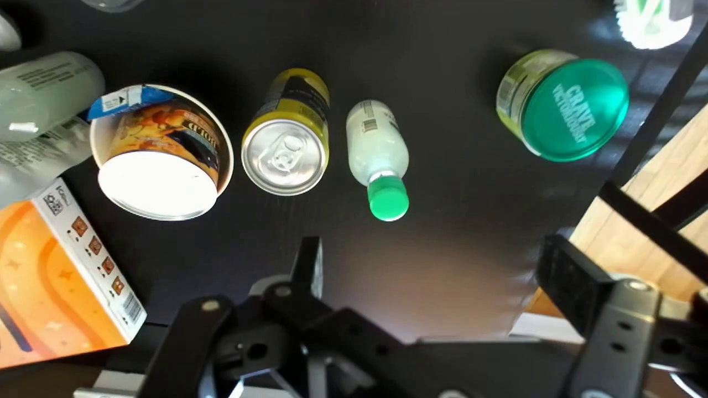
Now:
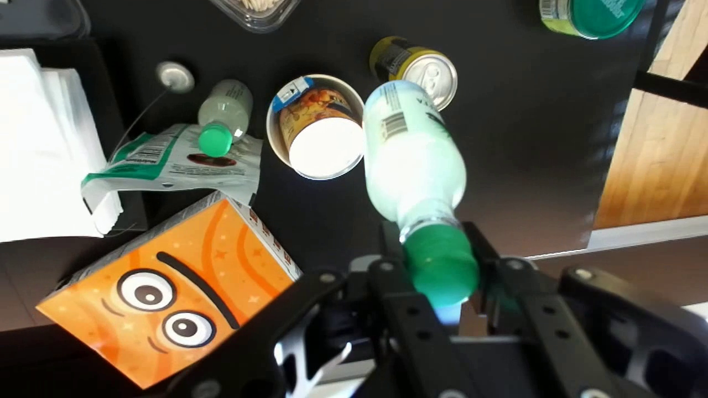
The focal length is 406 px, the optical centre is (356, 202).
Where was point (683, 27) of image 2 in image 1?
[679, 147]
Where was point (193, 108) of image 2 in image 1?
hidden
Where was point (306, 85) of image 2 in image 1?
[144, 97]
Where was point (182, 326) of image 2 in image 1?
out of view
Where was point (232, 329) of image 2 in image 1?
[20, 351]
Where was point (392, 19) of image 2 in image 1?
[310, 48]
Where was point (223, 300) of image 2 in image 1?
[13, 319]
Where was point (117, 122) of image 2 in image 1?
out of view
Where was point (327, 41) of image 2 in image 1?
[219, 48]
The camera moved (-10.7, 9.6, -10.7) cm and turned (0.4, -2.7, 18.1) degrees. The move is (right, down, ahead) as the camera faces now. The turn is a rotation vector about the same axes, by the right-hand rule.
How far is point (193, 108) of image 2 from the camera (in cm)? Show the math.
Match in image 1: hidden, so can't triangulate
Depth ≈ 48.6 cm
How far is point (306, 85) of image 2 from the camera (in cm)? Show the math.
Match in image 1: (144, 97)
Lens distortion: small
Without the rotation = (144, 97) rotated by (-0.4, 2.7, -18.1) degrees = (147, 169)
Parallax in x = 147 - 306 = -159 px
Pixels from centre = 147 - 356 = -209 px
Depth = (focal length * move right - pixels from centre * move ahead) / parallax = (406 * (-10.7) - (-209) * (-10.7)) / (-159) = (-4344.2 - 2236.3) / (-159) = -6580.5 / (-159) = 41.4 cm
